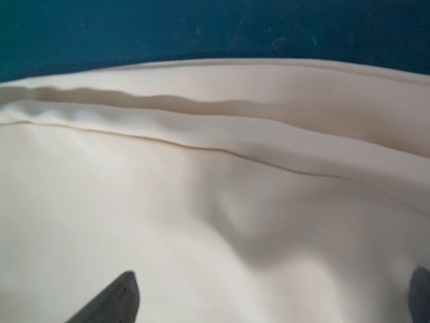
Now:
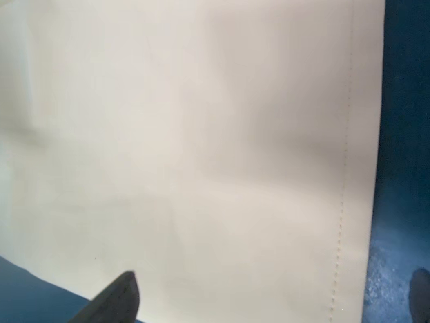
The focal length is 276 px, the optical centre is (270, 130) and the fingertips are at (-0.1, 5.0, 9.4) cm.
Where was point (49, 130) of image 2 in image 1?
[22, 294]
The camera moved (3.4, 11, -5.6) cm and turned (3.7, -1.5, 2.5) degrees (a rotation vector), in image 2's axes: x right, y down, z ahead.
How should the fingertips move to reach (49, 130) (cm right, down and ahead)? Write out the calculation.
Same point in image 1: (22, 294)
Lens distortion: small
Without the rotation = (22, 294) rotated by (-3.7, 1.5, -2.5) degrees = (32, 326)
Parallax in y = 326 - 130 = 196 px
Pixels from centre = 326 - 130 = 196 px
Depth = (focal length · move down - pixels from centre · move ahead) / parallax = (276 · 11 - 196 · (-5.6)) / 196 = (3036 - (-1097.6)) / 196 = 4133.6 / 196 = 21.1 cm
Right of the camera = (x - centre x) · depth / focal length = (49 - 270) · 21.1 / 276 = -16.9 cm
Down from the camera = (y - centre y) · depth / focal length = (130 - 130) · 21.1 / 276 = 0.0 cm
From the fingertips = (right, down, depth) - fingertips = (-16.9, 0.0, 21.1) - (-0.1, 5.0, 9.4) = (-16.8, -5.0, 11.7) cm
Would closing now pinch that exact spot? no
